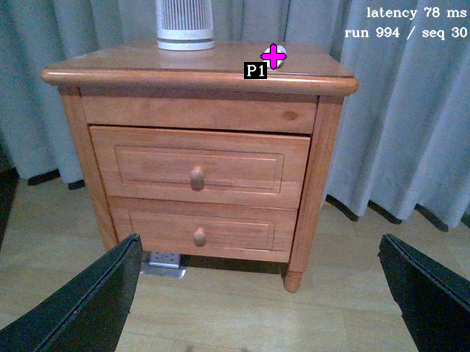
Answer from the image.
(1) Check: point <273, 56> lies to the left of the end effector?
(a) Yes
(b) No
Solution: b
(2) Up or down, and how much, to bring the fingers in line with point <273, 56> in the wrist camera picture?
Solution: up by 1.0 cm
